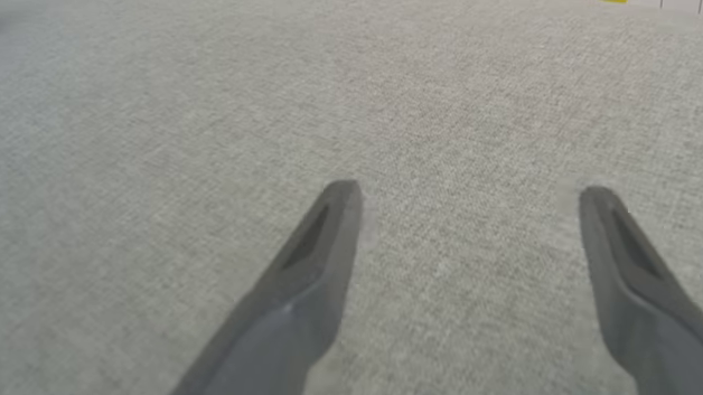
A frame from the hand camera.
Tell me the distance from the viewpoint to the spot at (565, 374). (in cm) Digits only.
10.7
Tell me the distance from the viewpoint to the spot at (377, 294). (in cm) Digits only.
13.4
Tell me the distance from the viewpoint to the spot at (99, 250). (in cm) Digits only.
17.2
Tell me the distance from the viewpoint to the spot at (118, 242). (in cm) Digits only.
17.3
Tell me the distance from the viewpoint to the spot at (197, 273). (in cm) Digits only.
15.4
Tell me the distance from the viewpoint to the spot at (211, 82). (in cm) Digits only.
24.0
